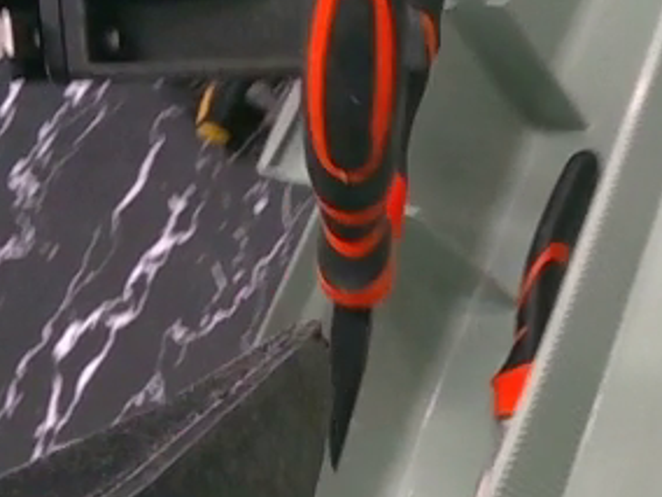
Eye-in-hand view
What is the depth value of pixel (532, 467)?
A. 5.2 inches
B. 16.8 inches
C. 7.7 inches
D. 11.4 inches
D
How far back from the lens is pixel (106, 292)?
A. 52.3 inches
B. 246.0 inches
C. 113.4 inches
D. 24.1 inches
D
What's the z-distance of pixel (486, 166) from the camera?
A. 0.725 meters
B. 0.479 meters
B
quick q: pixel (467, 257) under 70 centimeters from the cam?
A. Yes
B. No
A
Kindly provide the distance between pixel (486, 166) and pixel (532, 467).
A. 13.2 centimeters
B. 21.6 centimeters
B
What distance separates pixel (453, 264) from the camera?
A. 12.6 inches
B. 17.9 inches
B
